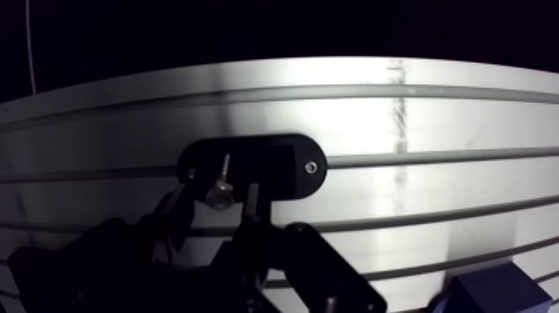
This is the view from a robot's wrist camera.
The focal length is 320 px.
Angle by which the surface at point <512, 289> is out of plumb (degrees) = 1
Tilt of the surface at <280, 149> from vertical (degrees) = 78
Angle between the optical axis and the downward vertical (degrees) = 12
